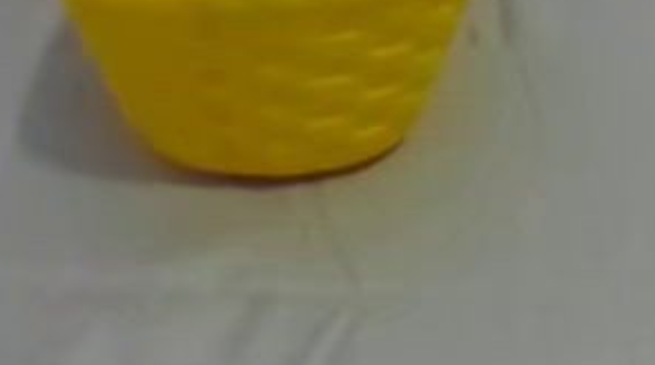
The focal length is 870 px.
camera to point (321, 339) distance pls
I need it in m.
0.354 meters from the camera.
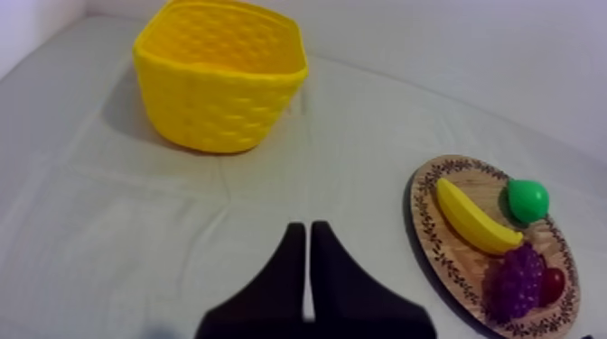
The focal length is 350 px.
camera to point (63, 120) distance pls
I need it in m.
0.373 meters from the camera.
